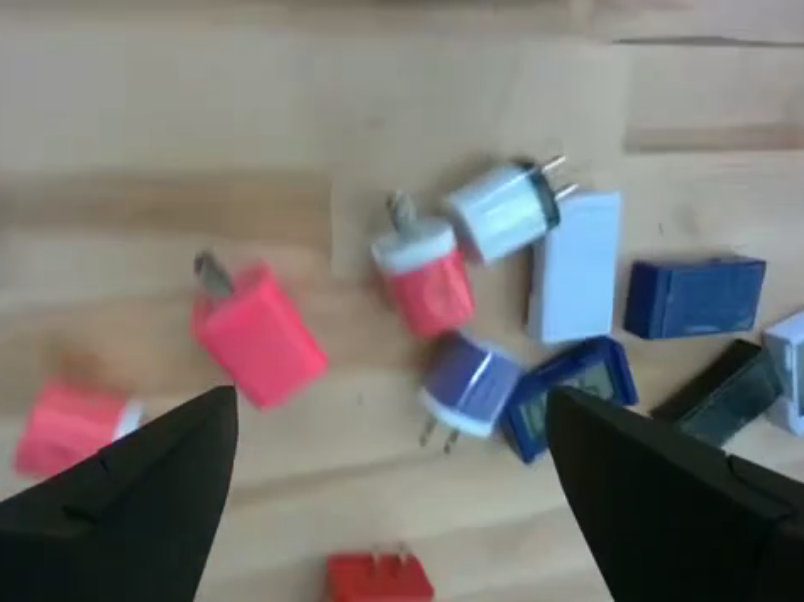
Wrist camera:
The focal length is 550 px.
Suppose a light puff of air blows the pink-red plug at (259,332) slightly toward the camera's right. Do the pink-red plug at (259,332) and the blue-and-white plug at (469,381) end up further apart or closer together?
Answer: closer together
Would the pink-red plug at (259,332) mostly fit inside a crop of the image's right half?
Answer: no
